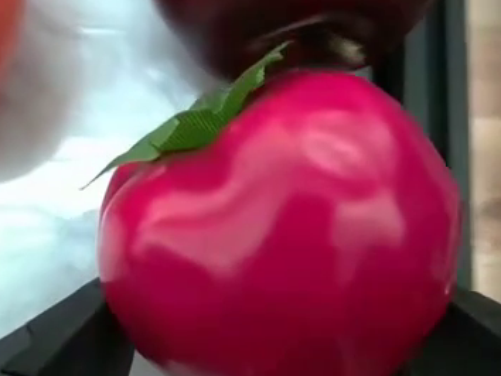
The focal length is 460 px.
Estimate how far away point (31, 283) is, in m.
0.12
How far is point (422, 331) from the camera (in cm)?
7.7
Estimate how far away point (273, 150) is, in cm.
7.1
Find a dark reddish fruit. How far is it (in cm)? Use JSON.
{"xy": [242, 0], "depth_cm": 9.2}
